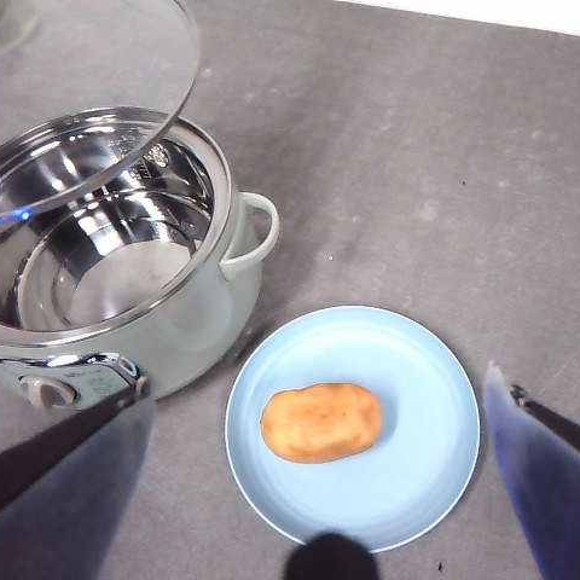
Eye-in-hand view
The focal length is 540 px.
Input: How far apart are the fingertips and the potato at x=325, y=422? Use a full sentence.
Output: The potato at x=325, y=422 sits 0.274 m from the gripper's fingertips.
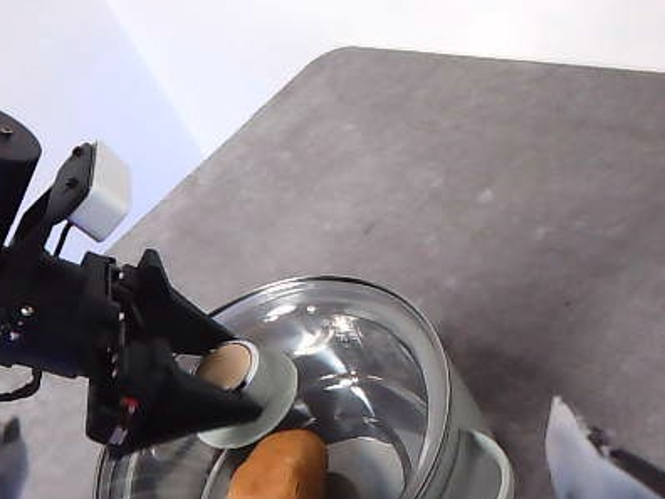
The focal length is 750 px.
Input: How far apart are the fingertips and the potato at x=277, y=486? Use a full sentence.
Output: The potato at x=277, y=486 sits 0.355 m from the gripper's fingertips.
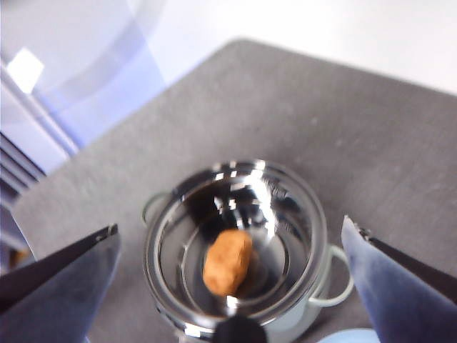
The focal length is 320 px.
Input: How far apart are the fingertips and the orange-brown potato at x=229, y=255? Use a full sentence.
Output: The orange-brown potato at x=229, y=255 sits 0.304 m from the gripper's fingertips.
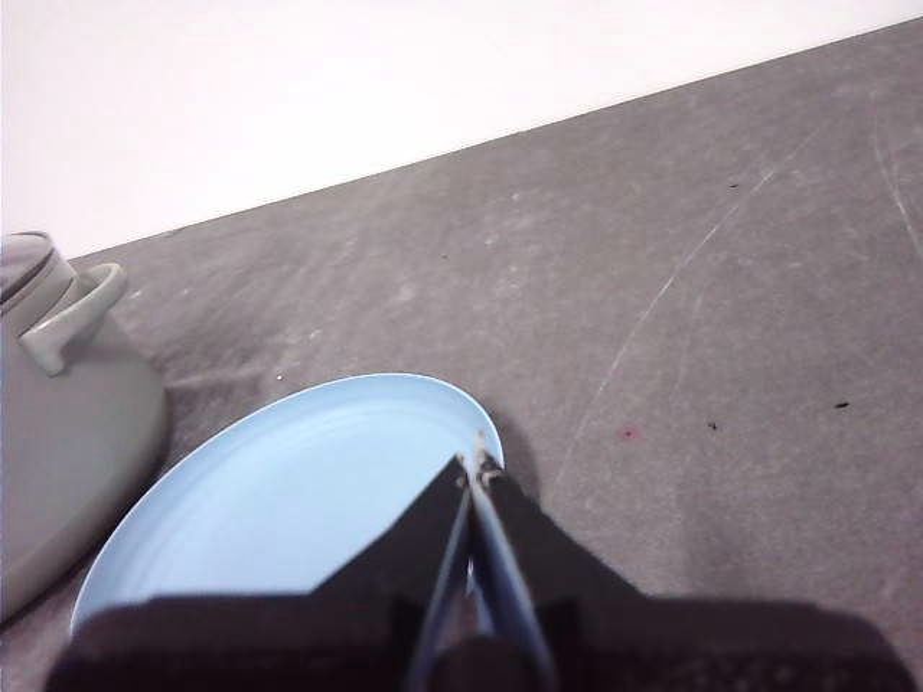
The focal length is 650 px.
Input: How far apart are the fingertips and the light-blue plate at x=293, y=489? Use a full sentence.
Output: The light-blue plate at x=293, y=489 sits 0.229 m from the gripper's fingertips.
